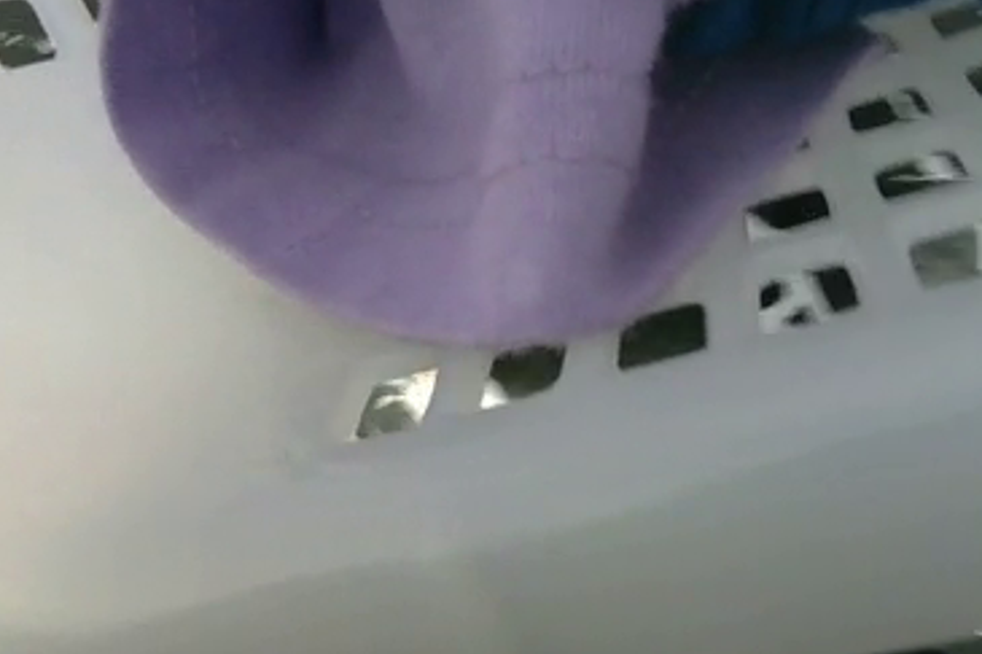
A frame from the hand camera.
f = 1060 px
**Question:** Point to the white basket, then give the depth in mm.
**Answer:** (x=493, y=574), 68mm

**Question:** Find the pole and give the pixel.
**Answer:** I can't spot any pole.

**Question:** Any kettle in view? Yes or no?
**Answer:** No

